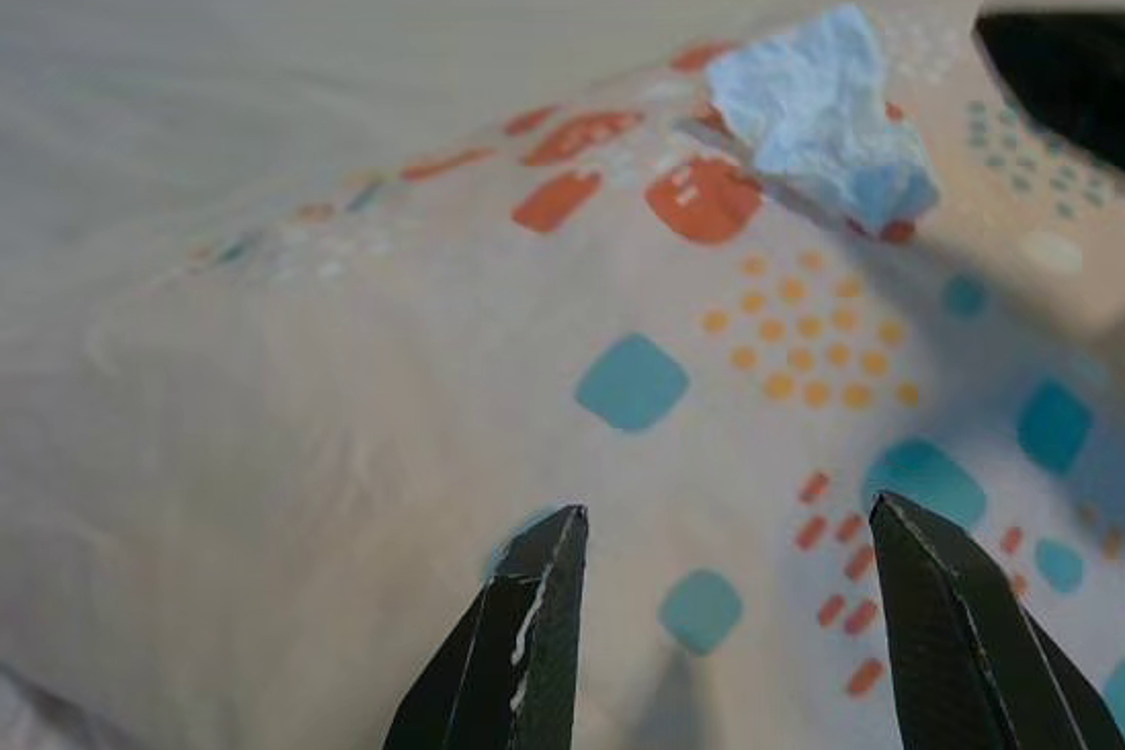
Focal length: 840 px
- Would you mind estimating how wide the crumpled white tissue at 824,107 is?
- 4.1 cm
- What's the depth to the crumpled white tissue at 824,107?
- 24.2 cm
